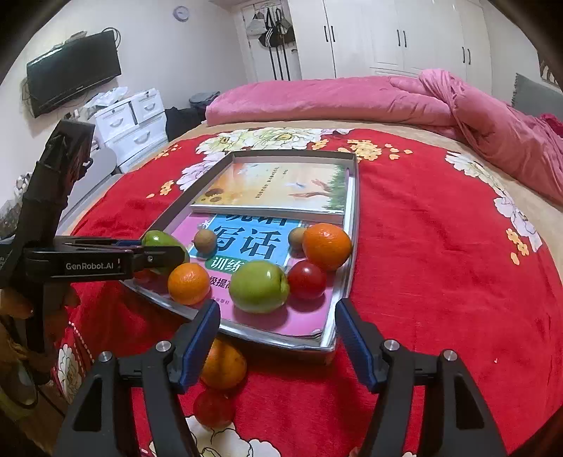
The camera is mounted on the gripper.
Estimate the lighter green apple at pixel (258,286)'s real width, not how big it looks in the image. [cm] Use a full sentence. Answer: Side to side, the width of the lighter green apple at pixel (258,286) is about 4.4 cm.
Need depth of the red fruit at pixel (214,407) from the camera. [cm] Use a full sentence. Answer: The red fruit at pixel (214,407) is at a depth of 11.1 cm.
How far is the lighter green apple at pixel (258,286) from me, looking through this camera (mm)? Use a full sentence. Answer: Seen from the camera, the lighter green apple at pixel (258,286) lies at a depth of 142 mm.
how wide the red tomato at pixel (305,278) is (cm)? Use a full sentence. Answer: Width-wise, the red tomato at pixel (305,278) comes in at 3.2 cm.
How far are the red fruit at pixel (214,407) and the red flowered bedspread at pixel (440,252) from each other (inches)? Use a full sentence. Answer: Measured point to point, the red fruit at pixel (214,407) and the red flowered bedspread at pixel (440,252) are 9.7 in apart.
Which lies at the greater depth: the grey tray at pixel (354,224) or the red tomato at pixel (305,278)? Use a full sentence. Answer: Of the two, the grey tray at pixel (354,224) and the red tomato at pixel (305,278), the farther is the grey tray.
